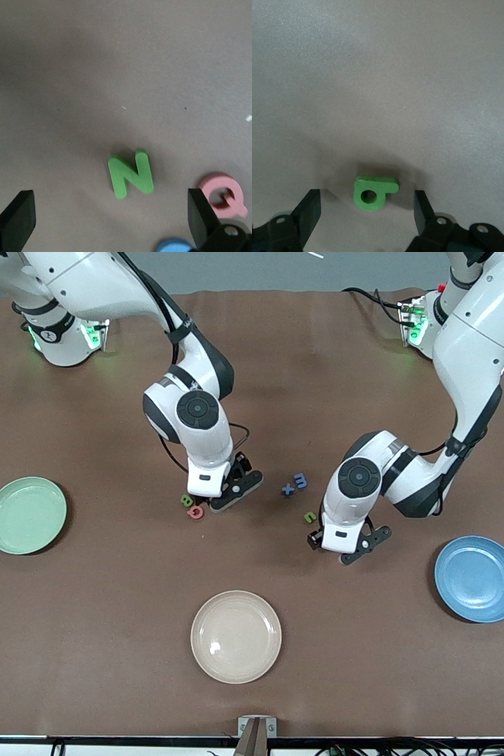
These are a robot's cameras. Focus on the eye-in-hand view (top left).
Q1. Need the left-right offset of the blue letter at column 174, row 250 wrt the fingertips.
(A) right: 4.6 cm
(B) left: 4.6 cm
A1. A

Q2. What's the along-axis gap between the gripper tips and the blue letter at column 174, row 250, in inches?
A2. 1.0 in.

